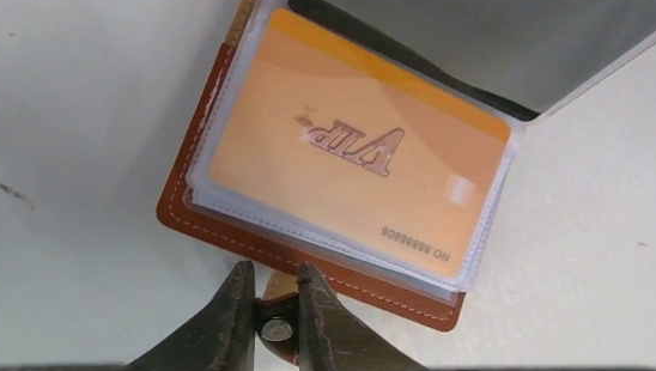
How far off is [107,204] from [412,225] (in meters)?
0.096

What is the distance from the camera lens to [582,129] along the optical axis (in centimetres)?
19.6

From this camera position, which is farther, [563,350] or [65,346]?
[563,350]

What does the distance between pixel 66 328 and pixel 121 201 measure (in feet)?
0.145

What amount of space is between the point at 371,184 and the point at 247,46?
0.055 metres

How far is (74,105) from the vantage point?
0.510 feet

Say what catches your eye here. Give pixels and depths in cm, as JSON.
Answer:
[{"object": "orange credit card", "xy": [359, 151], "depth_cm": 15.6}]

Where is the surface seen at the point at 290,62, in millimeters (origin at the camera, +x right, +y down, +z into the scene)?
(-11, -35, 148)

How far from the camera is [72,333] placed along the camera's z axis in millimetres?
155

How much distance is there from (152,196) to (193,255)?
0.023 m

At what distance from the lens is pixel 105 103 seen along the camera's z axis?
0.518 feet

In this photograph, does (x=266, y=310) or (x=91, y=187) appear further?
(x=91, y=187)

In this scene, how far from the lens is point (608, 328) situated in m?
0.199

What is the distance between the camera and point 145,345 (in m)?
0.160

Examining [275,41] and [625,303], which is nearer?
[275,41]

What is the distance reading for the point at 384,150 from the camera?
0.158 m

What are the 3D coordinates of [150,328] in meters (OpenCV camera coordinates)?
(-0.058, 0.047, 0.161)

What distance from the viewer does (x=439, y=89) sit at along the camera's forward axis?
0.158 meters
